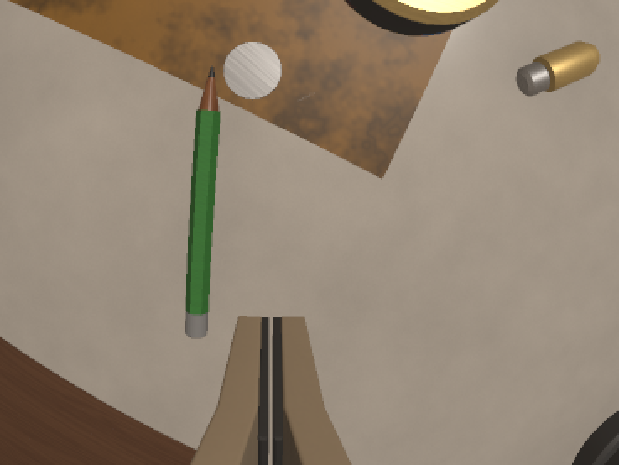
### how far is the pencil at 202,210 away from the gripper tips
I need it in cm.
11.6 cm

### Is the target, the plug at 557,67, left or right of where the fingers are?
right

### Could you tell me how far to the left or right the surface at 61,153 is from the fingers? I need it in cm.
10.0 cm to the left

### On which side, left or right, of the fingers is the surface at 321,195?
right

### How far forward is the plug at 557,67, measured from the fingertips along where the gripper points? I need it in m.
0.125 m

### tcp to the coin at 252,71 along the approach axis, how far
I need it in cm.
13.6 cm

